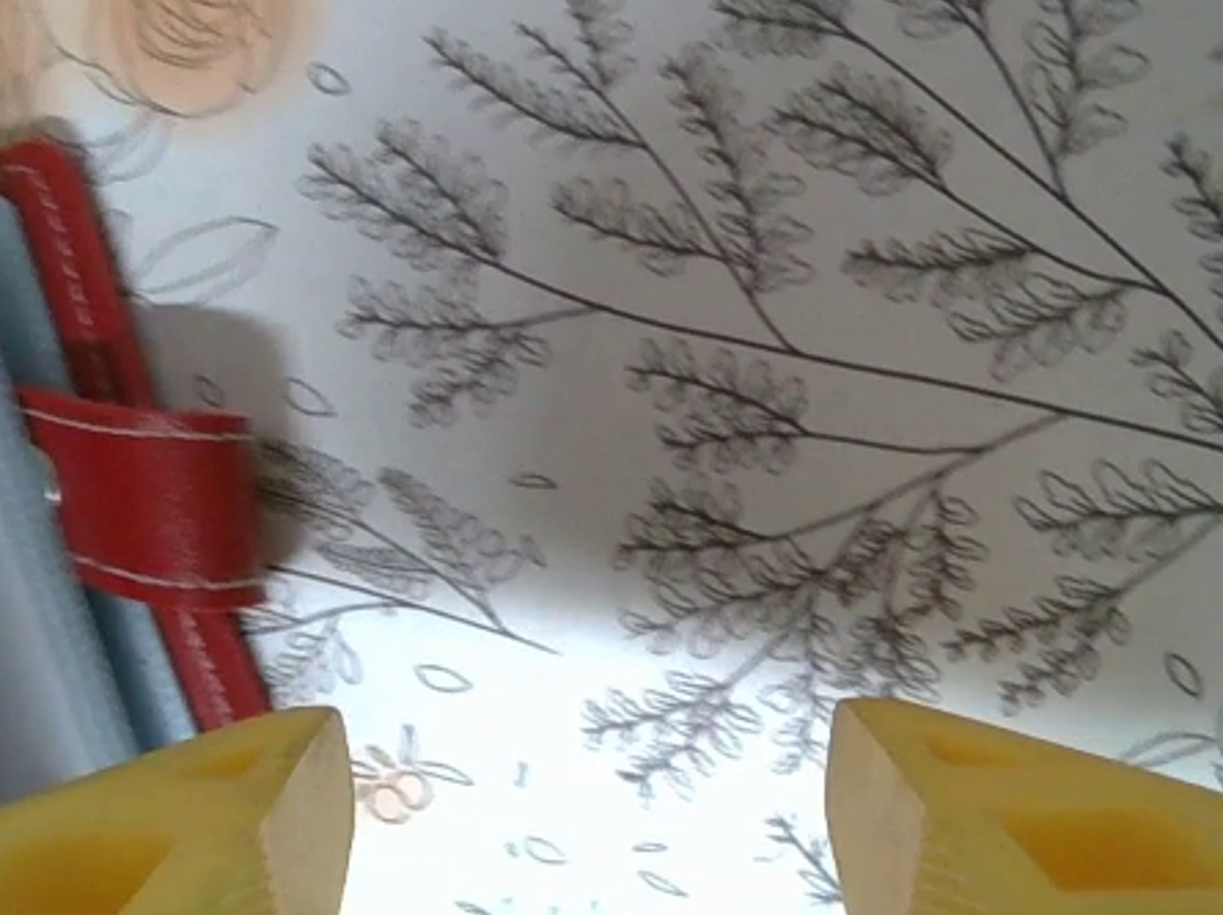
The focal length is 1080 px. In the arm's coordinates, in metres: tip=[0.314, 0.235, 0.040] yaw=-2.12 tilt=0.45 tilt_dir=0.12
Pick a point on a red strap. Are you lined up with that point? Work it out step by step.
Red strap: pixel (158, 482)
Where the gripper would land: (656, 641)
Error right in the picture: about -0.052 m
Error up in the picture: about 0.018 m
Picture right, in the arm's axes = (cos(yaw), sin(yaw)) = (cos(-2.12), sin(-2.12)) = (-0.522, -0.853)
Picture up, in the arm's axes = (-sin(yaw), cos(yaw)) = (0.853, -0.522)
Move = error right * picture right + error up * picture up = -0.052 * (-0.522, -0.853) + 0.018 * (0.853, -0.522) = (0.042, 0.035) m
New position = tip + move = (0.314, 0.235) + (0.042, 0.035) = (0.356, 0.270) m
Length of the move = sqrt(0.042^2 + 0.035^2) = 0.055 m
Lined up (within 0.02 m)? 0.055 >= 0.02, so no
